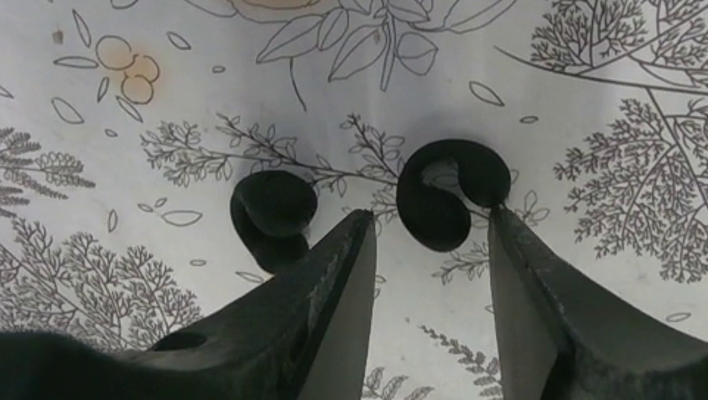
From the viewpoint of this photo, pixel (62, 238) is 18.9 cm away.
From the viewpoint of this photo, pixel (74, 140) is 17.2 cm away.
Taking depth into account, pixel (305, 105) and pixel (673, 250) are 9.4 cm apart.
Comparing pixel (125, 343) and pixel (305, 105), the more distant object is pixel (125, 343).
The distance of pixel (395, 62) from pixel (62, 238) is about 10.9 cm.
